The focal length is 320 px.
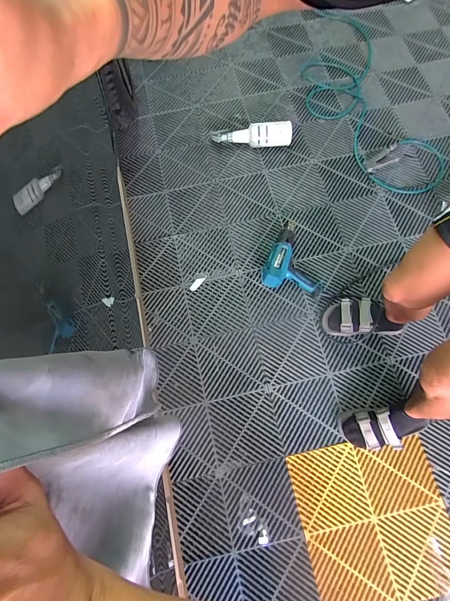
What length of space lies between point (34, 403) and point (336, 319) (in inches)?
39.63

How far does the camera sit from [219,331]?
43.01 inches

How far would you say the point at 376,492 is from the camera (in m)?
0.947

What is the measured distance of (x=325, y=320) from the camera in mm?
1069

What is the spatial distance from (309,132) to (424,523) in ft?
4.761

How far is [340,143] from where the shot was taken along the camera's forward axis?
1.336m

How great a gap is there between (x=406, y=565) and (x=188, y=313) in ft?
3.207

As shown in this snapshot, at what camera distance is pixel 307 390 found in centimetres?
102.8

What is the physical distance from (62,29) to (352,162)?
1387mm

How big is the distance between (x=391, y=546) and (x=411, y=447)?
278 mm

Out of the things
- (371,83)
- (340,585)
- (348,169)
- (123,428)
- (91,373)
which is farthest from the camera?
(371,83)

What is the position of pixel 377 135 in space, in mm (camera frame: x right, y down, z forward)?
(659, -714, 1377)

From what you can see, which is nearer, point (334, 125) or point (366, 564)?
point (366, 564)

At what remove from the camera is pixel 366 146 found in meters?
1.350

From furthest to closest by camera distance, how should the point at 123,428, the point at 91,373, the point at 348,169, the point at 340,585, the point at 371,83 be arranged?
the point at 371,83
the point at 348,169
the point at 340,585
the point at 123,428
the point at 91,373

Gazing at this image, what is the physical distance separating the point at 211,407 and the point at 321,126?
4.078 ft

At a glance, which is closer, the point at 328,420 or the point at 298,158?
the point at 328,420

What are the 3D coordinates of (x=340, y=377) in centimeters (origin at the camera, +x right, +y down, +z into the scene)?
(37.7, 25.0, 103.6)

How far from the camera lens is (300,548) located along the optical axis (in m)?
0.910

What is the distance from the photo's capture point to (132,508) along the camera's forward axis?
0.292m

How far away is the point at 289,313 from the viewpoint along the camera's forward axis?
1.105 m

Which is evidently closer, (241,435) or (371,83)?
(241,435)

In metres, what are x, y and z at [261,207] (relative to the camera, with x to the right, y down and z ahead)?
(0.143, -0.367, 1.257)
